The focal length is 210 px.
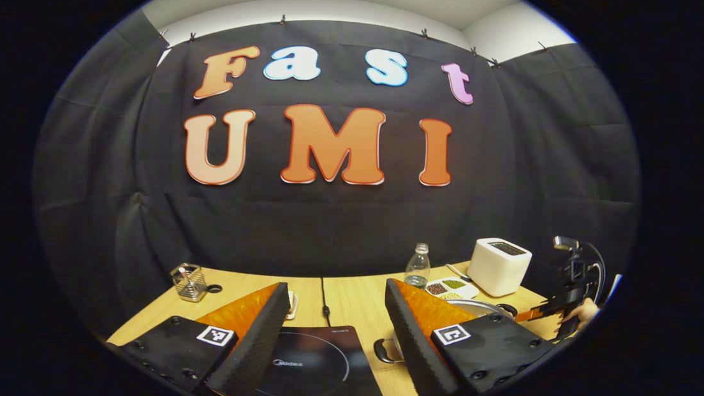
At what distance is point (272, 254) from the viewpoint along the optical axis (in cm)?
65.4

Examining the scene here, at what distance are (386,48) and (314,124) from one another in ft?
1.85

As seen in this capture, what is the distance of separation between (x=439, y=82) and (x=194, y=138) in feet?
3.48

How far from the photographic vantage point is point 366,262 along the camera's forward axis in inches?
28.08

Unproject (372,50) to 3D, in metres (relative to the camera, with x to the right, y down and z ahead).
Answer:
(0.108, -0.719, 0.662)

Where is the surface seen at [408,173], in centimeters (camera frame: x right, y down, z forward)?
(20.4, -9.9, 70.8)

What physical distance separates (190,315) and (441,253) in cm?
90.0

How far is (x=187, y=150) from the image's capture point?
0.57 metres

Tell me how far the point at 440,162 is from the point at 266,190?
64.5cm

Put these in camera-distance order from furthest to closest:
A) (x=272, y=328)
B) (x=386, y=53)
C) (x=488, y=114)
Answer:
(x=488, y=114) → (x=386, y=53) → (x=272, y=328)

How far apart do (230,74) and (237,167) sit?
1.529 ft

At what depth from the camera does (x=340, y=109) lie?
0.65 metres

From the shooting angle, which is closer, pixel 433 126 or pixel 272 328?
pixel 272 328

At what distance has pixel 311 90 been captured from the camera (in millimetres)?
630

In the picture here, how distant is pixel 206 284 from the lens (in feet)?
1.62

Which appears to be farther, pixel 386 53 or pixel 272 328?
pixel 386 53

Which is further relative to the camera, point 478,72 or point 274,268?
point 478,72

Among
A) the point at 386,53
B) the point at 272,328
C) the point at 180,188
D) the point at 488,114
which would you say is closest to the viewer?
the point at 272,328

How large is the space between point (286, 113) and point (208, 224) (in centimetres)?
54.3

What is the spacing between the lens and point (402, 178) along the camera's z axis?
705mm

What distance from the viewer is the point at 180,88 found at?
1.745 feet

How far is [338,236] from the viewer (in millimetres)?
685

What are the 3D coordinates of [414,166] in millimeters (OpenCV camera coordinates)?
(230, -129, 710)
